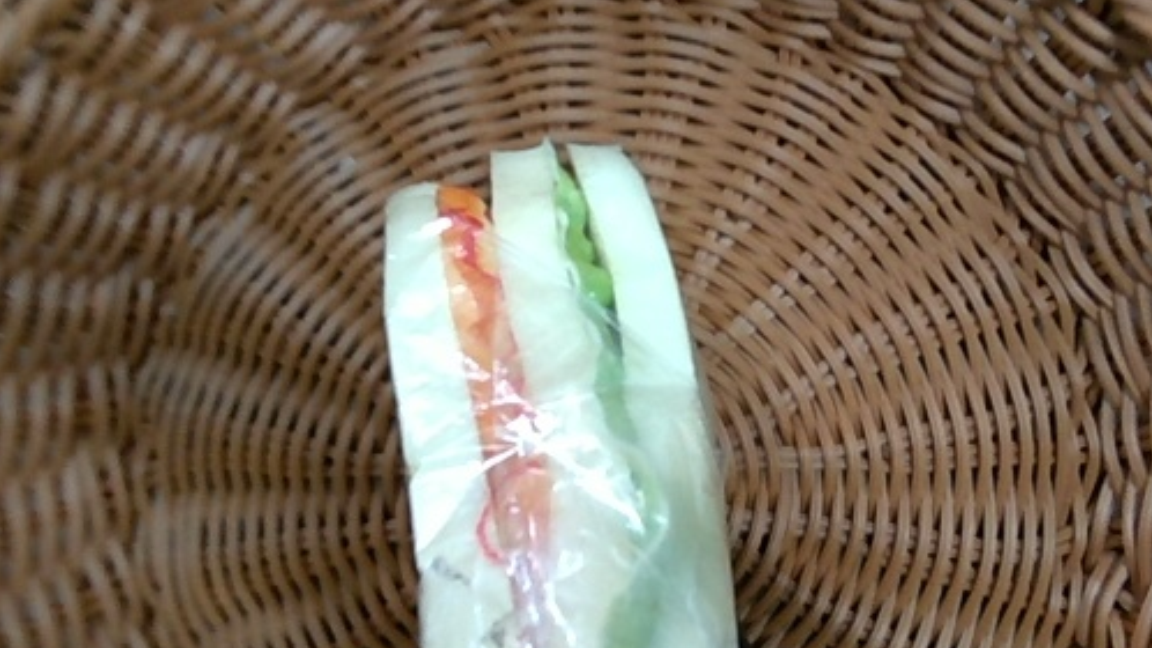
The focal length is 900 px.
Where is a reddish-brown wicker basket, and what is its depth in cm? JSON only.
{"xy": [1032, 276], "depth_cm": 19.9}
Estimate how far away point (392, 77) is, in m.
0.197
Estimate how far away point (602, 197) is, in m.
0.155
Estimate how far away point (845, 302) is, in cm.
20.1
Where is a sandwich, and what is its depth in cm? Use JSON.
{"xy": [565, 477], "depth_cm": 12.9}
